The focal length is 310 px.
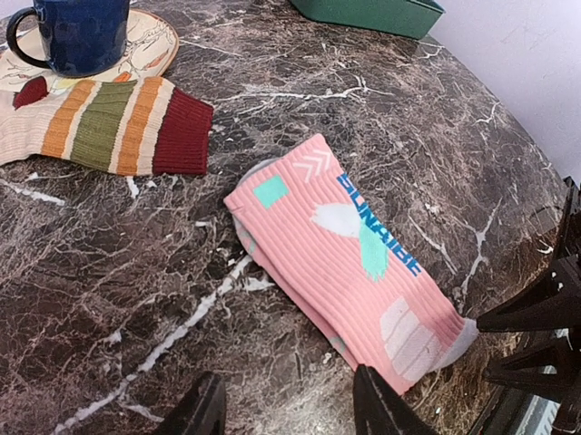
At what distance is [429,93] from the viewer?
1.317 feet

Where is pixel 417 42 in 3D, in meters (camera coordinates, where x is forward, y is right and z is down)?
(0.509, 0.265, -0.349)

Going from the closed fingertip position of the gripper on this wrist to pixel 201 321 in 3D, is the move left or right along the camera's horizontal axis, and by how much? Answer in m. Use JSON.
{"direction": "left", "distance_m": 0.051}

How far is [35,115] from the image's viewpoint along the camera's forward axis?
0.547 feet

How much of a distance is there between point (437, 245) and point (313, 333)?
0.15 meters

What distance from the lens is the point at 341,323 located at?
17.8 centimetres

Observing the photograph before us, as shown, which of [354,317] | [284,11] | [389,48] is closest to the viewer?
[354,317]

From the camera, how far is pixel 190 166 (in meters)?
0.22

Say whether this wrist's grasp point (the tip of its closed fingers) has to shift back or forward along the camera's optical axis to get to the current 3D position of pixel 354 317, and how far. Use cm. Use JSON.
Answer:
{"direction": "forward", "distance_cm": 8.9}

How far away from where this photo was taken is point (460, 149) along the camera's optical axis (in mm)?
354

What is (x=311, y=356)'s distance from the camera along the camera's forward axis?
0.18 metres

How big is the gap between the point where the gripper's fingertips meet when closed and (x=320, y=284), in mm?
101

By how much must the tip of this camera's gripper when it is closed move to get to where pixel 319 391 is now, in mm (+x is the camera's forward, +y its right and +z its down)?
(84, 21, 57)

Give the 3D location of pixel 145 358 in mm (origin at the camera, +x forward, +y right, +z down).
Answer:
(157, -80, 81)

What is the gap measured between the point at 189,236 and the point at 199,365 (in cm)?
8.3

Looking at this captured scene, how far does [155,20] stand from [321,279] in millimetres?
311

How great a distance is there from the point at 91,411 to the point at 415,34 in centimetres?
69.6

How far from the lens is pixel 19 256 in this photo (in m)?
0.16

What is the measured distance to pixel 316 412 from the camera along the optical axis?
0.549ft

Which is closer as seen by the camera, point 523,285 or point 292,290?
point 292,290

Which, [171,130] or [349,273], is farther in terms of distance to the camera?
[171,130]

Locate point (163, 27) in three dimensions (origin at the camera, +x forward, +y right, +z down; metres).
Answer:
(0.270, -0.126, -0.202)

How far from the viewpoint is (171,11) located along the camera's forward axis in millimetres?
331

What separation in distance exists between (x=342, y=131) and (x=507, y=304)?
0.21m

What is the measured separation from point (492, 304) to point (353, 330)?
0.18 m

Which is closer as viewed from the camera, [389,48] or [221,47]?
[221,47]

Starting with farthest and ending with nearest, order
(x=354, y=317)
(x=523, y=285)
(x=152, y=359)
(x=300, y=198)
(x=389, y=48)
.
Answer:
(x=389, y=48) > (x=523, y=285) > (x=300, y=198) > (x=354, y=317) > (x=152, y=359)
